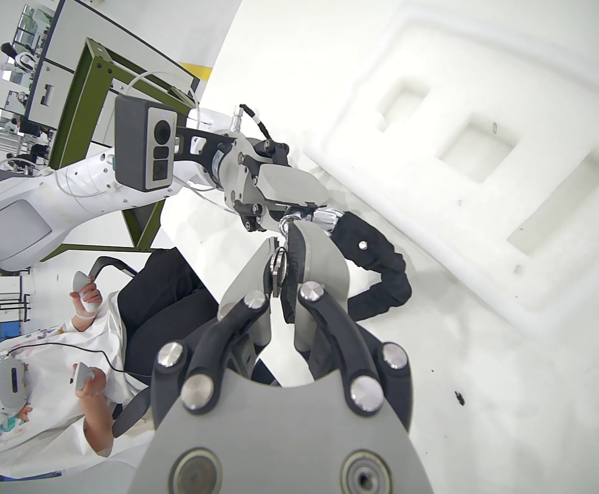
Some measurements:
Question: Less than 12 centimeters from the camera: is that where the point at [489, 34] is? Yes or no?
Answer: no

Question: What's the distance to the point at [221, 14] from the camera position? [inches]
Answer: 59.7 inches

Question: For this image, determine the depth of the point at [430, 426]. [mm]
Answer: 236 millimeters

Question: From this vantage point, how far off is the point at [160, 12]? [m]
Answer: 2.131 meters

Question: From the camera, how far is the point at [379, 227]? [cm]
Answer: 28.0 centimeters

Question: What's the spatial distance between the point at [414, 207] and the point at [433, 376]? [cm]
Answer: 19.1 centimeters

